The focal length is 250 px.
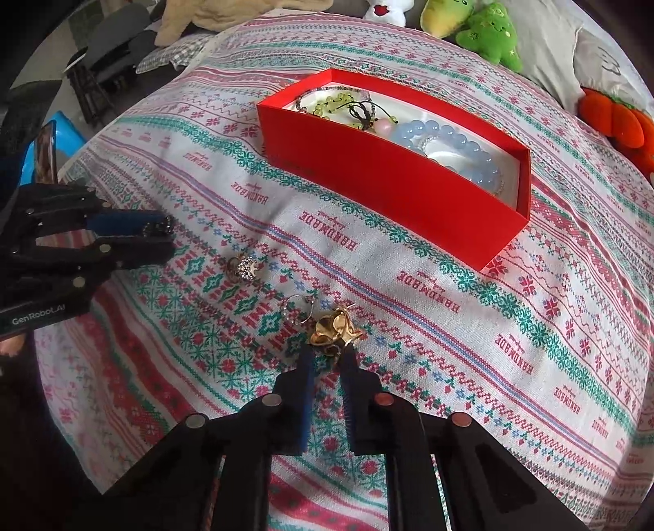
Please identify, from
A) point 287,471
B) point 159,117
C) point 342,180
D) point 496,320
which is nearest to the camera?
point 287,471

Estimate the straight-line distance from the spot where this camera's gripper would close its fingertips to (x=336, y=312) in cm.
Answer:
2.4

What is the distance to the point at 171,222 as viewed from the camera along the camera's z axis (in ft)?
0.46

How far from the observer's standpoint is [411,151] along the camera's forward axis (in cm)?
10.8

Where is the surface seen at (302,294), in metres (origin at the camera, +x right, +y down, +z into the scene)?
(-0.014, 0.004, 0.142)

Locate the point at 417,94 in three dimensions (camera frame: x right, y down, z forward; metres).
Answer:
(0.070, -0.151, 0.146)

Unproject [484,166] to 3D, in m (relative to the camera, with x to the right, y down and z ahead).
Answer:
(0.105, -0.081, 0.131)

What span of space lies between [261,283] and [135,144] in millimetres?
280

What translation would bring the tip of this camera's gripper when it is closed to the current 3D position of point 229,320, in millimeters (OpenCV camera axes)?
(-55, -18, 1)

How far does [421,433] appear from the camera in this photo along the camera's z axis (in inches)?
2.40

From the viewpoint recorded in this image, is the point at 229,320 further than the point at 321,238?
No

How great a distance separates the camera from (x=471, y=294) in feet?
0.45

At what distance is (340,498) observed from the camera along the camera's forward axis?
0.09 meters

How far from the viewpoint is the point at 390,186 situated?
0.14 metres

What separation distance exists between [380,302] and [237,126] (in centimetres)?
20.7

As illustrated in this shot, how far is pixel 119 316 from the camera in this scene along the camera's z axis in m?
0.13

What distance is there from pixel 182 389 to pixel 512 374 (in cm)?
19.0

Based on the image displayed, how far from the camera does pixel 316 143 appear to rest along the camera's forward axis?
13.8cm

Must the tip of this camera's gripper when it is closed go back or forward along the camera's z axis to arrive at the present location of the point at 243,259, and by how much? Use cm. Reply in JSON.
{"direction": "forward", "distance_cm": 2.2}

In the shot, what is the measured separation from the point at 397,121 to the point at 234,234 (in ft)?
0.47

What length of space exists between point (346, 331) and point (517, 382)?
0.12m

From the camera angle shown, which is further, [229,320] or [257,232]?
[257,232]

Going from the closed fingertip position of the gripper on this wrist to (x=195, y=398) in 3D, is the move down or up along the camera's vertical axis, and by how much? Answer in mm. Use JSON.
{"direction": "down", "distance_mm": 21}

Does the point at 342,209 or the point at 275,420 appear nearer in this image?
the point at 275,420

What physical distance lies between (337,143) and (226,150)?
0.361 ft

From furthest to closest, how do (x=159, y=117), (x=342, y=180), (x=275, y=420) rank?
(x=159, y=117) → (x=342, y=180) → (x=275, y=420)

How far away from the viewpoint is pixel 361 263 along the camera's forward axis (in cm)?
14.7
